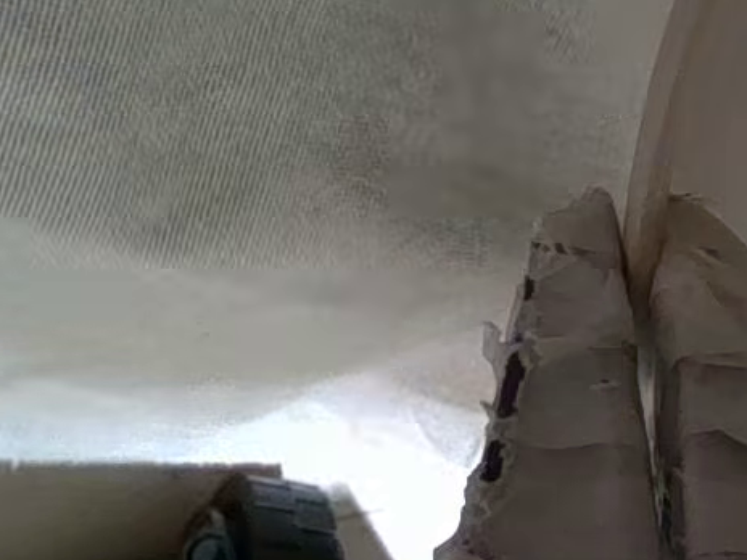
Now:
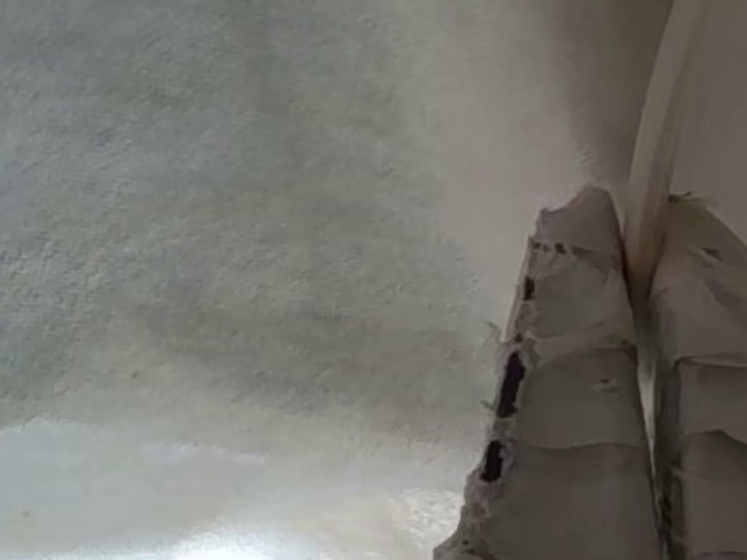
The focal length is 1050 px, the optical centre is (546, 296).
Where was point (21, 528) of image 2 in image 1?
[183, 366]
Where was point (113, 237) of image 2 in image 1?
[309, 67]
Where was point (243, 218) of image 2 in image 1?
[426, 58]
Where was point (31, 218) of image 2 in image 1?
[240, 41]
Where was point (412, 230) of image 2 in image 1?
[577, 82]
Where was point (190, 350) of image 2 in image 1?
[363, 188]
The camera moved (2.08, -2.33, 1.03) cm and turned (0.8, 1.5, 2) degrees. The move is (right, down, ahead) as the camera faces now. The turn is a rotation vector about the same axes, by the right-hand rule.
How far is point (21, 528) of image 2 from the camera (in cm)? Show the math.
Match in image 1: (183, 366)
Lens distortion: small
With the camera's turn undone = (183, 366) rotated by (-0.8, -1.5, -2) degrees = (154, 395)
Shift in x = 154 - 21 = 133 px
Pixels from centre = 154 - 546 = -392 px
Depth = (focal length × move right - pixels from centre × move ahead) / shift = (1050 × 2.08 - (-392) × 1.03) / 133 = (2184 - (-403.76)) / 133 = 2587.76 / 133 = 19.5 cm
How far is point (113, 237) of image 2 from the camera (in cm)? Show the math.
Match in image 1: (309, 67)
Lens distortion: small
With the camera's turn undone = (309, 67) rotated by (-0.8, -1.5, -2) degrees = (273, 90)
Shift in x = 273 - 113 = 160 px
Pixels from centre = 273 - 546 = -273 px
Depth = (focal length × move right - pixels from centre × move ahead) / shift = (1050 × 2.08 - (-273) × 1.03) / 160 = (2184 - (-281.19)) / 160 = 2465.19 / 160 = 15.4 cm
